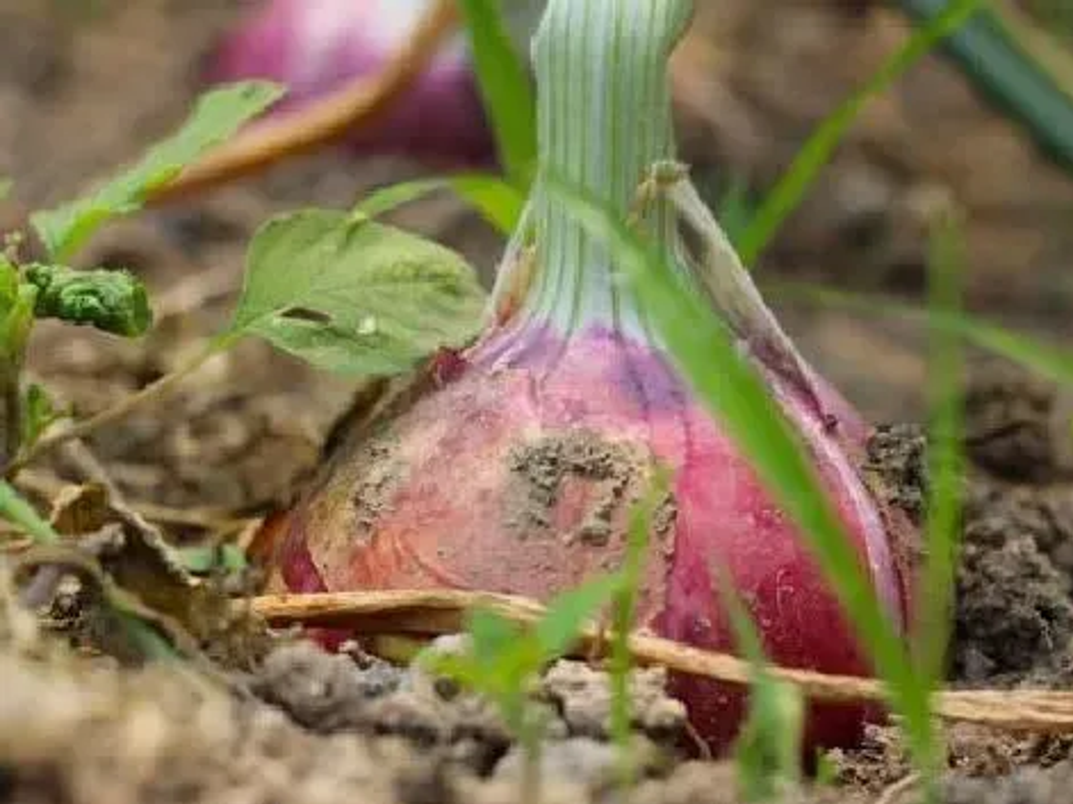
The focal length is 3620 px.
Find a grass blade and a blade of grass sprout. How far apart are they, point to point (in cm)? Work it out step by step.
Grass blade: pixel (942, 449), depth ≈ 37.2 cm
Blade of grass sprout: pixel (759, 442), depth ≈ 35.1 cm
Offset across the image ≈ 1.9 cm
Depth offset = 37.2 − 35.1 = 2.1 cm
Distance = √(offset across the image² + depth offset²) = √(1.9² + 2.1²) = 2.8 cm
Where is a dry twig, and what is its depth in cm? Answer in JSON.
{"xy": [732, 670], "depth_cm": 38.6}
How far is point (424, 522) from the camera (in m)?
0.407
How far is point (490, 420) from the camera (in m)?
0.412
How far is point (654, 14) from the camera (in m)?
0.411
